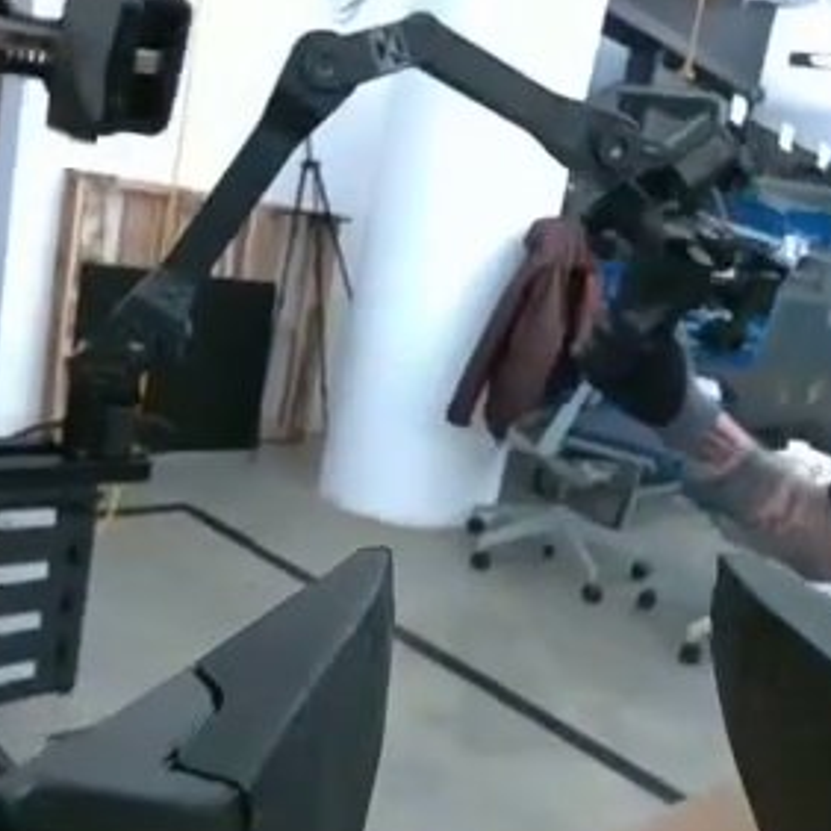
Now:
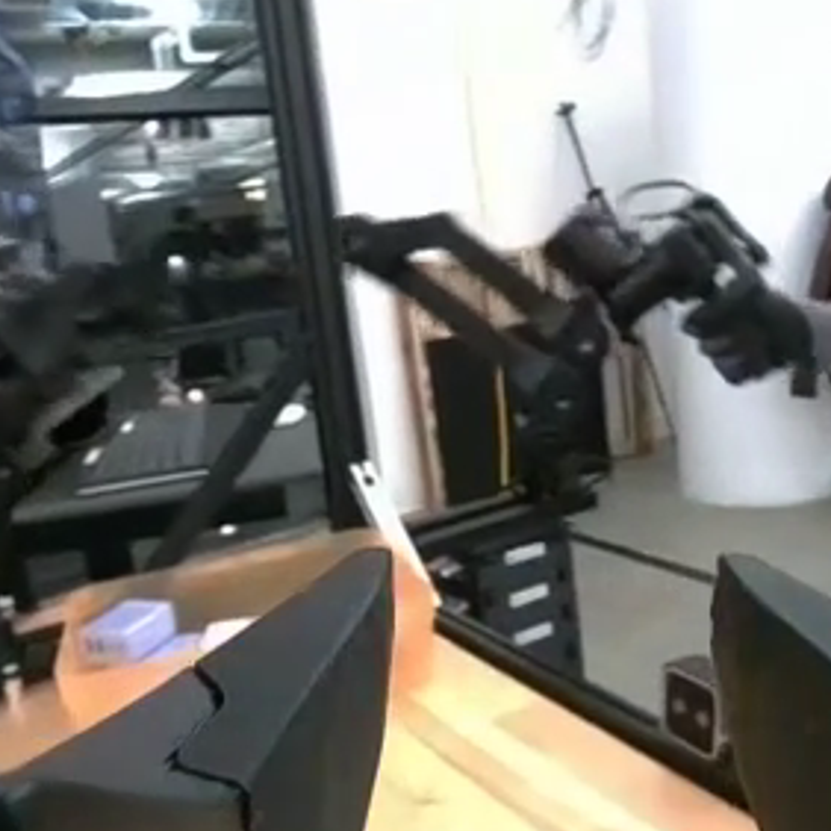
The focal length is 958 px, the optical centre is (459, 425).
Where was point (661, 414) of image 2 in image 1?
[319, 406]
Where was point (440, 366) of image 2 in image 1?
[88, 293]
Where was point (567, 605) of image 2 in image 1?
[70, 594]
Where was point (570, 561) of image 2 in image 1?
[90, 539]
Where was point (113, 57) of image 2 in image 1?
out of view
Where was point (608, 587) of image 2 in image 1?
[209, 575]
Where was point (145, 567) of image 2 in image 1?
out of view
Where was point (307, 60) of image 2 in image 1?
out of view
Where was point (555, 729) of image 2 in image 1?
out of view
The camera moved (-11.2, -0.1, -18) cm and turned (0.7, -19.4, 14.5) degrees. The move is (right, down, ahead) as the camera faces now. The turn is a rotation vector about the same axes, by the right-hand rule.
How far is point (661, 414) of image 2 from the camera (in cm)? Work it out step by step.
Match in image 1: (319, 406)
Lens distortion: small
With the camera's turn undone = (319, 406) rotated by (-0.7, 19.4, -14.5) degrees = (644, 412)
Parallax in x = 644 − 661 = -17 px
Pixels from centre = 644 − 459 = 185 px
Depth = (focal length × move right − pixels from centre × move ahead) / parallax = (958 × (-11.2) − 185 × (-18)) / (-17) = (-10729.6 − (-3330)) / (-17) = -7399.6 / (-17) = 435.3 cm
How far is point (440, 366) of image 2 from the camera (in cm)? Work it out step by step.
Match in image 1: (88, 293)
Lens distortion: small
With the camera's turn undone = (88, 293) rotated by (-0.7, 19.4, -14.5) degrees = (409, 365)
Parallax in x = 409 − 440 = -31 px
Pixels from centre = 409 − 459 = -50 px
Depth = (focal length × move right − pixels from centre × move ahead) / parallax = (958 × (-11.2) − (-50) × (-18)) / (-31) = (-10729.6 − 900) / (-31) = -11629.6 / (-31) = 375.1 cm
